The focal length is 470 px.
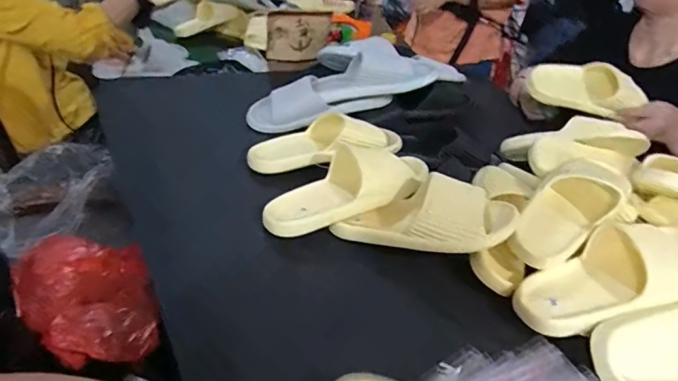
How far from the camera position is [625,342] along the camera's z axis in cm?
51.2

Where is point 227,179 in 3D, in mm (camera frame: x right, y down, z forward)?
(-179, -18, 758)

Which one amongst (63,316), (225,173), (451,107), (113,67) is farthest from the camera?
(113,67)

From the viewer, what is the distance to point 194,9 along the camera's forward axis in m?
1.605

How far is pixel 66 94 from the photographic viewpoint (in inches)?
46.24

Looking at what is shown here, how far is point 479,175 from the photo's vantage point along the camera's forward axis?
71.9 centimetres

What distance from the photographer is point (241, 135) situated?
849mm

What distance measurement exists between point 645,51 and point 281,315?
0.989m

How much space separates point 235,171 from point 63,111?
24.11 inches

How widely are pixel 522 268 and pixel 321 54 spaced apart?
0.568 m

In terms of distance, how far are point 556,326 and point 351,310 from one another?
25.9cm

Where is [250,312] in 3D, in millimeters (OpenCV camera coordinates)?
(-123, 171, 657)

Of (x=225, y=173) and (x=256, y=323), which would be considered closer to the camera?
(x=256, y=323)

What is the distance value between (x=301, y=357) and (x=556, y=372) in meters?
0.329

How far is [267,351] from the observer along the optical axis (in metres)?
0.657

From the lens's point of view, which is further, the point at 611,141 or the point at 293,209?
the point at 611,141

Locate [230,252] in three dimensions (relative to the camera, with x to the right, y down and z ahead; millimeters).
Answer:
(-154, 88, 670)

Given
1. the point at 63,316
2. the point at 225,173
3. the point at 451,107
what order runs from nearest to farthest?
the point at 63,316 < the point at 225,173 < the point at 451,107

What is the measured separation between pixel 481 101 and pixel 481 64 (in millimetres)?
482

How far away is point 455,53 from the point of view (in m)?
1.470

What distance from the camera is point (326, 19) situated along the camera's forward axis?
115.5 cm

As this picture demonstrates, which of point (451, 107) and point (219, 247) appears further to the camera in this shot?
point (451, 107)

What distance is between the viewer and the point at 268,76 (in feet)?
3.647
